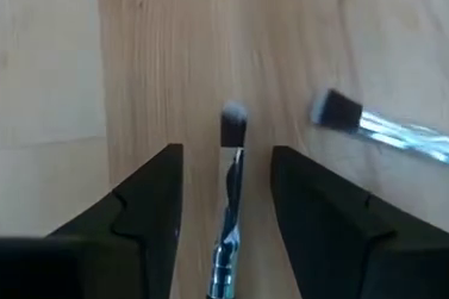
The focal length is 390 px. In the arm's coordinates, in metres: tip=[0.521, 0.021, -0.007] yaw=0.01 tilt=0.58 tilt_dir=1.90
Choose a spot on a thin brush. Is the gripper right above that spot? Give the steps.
Thin brush: pixel (232, 129)
Going straight down, the gripper lands at: (229, 160)
Gap right in the picture ≈ 0.000 m
Gap up in the picture ≈ 0.009 m
Picture right, in the arm's axes = (cos(yaw), sin(yaw)) = (cos(0.01), sin(0.01)) = (1.000, 0.010)
Picture up, in the arm's axes = (-sin(yaw), cos(yaw)) = (-0.010, 1.000)
Move = gap right · picture right + gap up · picture up = 0.000 · (1.000, 0.010) + 0.009 · (-0.010, 1.000) = (0.000, 0.009) m
Goal = tip + move = (0.521, 0.021) + (0.000, 0.009) = (0.521, 0.030) m
Length of the move = √(0.000² + 0.009²) = 0.009 m
Lined up (within 0.02 m)? 0.009 < 0.02, so yes
